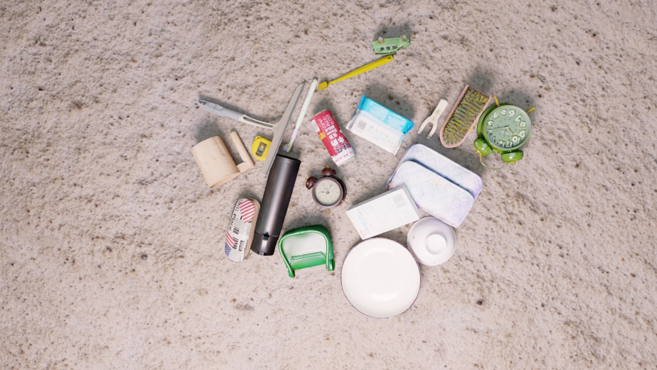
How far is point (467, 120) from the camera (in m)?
1.042
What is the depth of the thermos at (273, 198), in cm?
113.3
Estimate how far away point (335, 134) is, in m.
1.095
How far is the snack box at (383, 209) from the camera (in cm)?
109.9
